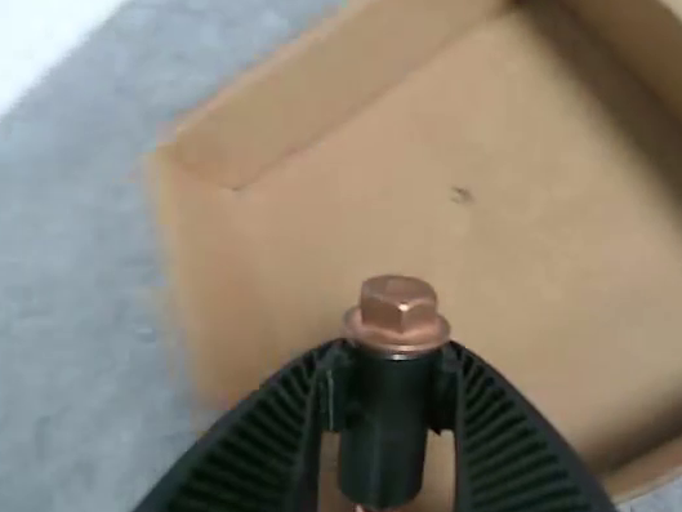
(1) the copper bolt at pixel [396, 319], width
Solution: To fit around the copper bolt at pixel [396, 319], the fingers should spread 20 millimeters.
(2) Tell me how far into the scene the copper bolt at pixel [396, 319] sits, measured from the camera.
Solution: The picture puts the copper bolt at pixel [396, 319] at a depth of 116 millimeters.
(3) How far is the cardboard box at pixel [522, 128] from the copper bolt at pixel [396, 319]?
Solution: The real-world distance between the cardboard box at pixel [522, 128] and the copper bolt at pixel [396, 319] is approximately 106 millimeters.
